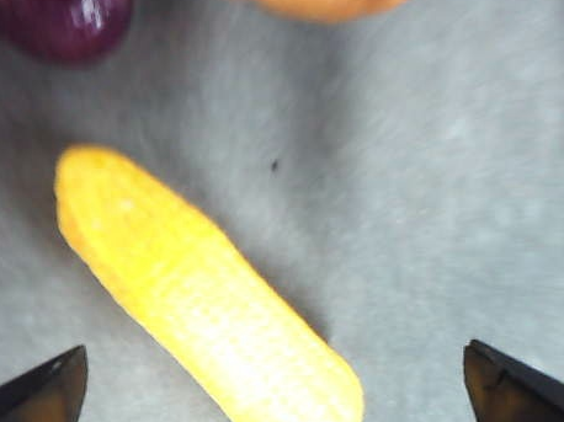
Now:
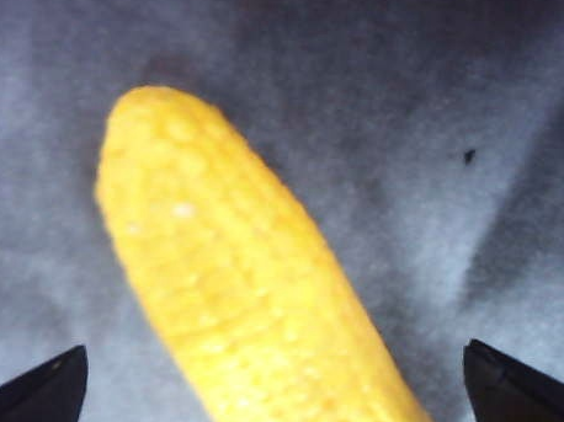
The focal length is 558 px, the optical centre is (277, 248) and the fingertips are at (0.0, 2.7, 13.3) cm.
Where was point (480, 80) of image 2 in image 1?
[266, 122]
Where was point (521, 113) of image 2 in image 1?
[294, 137]
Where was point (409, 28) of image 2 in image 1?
[218, 99]
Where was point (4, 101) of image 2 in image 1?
out of view
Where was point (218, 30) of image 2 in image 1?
[105, 115]
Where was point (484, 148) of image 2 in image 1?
[281, 159]
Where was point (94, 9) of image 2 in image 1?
[25, 116]
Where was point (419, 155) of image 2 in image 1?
[245, 170]
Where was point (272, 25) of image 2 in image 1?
[138, 108]
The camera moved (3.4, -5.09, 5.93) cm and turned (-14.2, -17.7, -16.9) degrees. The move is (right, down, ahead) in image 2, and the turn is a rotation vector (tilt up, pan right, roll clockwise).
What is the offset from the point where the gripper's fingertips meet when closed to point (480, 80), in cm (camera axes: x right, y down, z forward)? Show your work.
Same point in image 1: (266, 122)
Lens distortion: small
Without the rotation = (266, 122) rotated by (14.2, 17.7, 16.9) degrees = (516, -16)
Shift in y = -16 - 80 = -96 px
Pixels from centre = -16 - 248 = -264 px
Depth = (focal length × move down - pixels from centre × move ahead) / shift = (558 × (-5.09) - (-264) × 5.93) / (-96) = (-2840.22 - (-1565.52)) / (-96) = -1274.7 / (-96) = 13.3 cm
Right of the camera = (x - centre x) × depth / focal length = (480 - 277) × 13.3 / 558 = 4.8 cm
Down from the camera = (y - centre y) × depth / focal length = (80 - 248) × 13.3 / 558 = -4.0 cm
From the fingertips = (right, down, depth) - fingertips = (4.8, -4.0, 13.3) - (0.0, 2.7, 13.3) = (4.8, -6.7, 0.0) cm
Between the fingers? no
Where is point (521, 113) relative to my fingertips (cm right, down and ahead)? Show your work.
Same point in image 1: (294, 137)
Lens distortion: small
Without the rotation = (294, 137) rotated by (14.2, 17.7, 16.9) degrees = (543, 9)
Shift in y = 9 - 113 = -104 px
Pixels from centre = 9 - 248 = -239 px
Depth = (focal length × move down - pixels from centre × move ahead) / shift = (558 × (-5.09) - (-239) × 5.93) / (-104) = (-2840.22 - (-1417.27)) / (-104) = -1422.95 / (-104) = 13.7 cm
Right of the camera = (x - centre x) × depth / focal length = (521 - 277) × 13.7 / 558 = 6.0 cm
Down from the camera = (y - centre y) × depth / focal length = (113 - 248) × 13.7 / 558 = -3.3 cm
From the fingertips = (right, down, depth) - fingertips = (6.0, -3.3, 13.7) - (0.0, 2.7, 13.3) = (6.0, -6.0, 0.4) cm
Between the fingers? no
